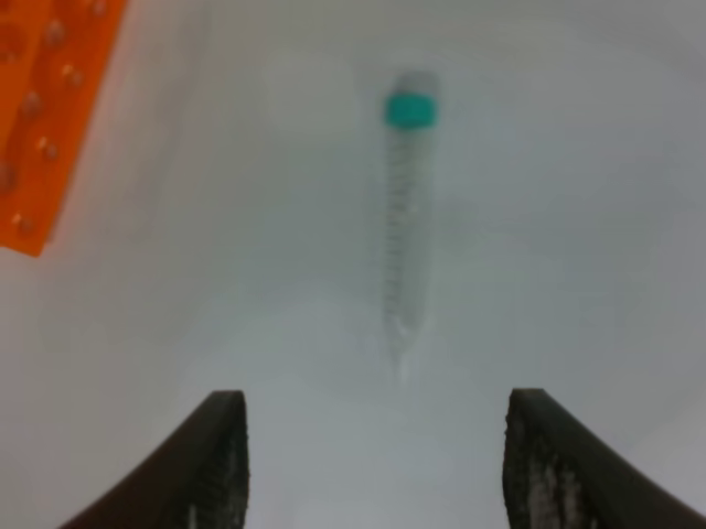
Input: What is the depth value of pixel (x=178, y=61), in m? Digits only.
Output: 0.287
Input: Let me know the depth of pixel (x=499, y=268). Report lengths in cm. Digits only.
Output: 26.2
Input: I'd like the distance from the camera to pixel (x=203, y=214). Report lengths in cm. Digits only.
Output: 28.0
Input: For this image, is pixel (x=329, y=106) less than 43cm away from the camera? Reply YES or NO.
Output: YES.
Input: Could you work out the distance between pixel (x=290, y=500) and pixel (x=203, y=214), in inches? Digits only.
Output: 4.8
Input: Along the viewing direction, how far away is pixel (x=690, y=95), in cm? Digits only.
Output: 25.9
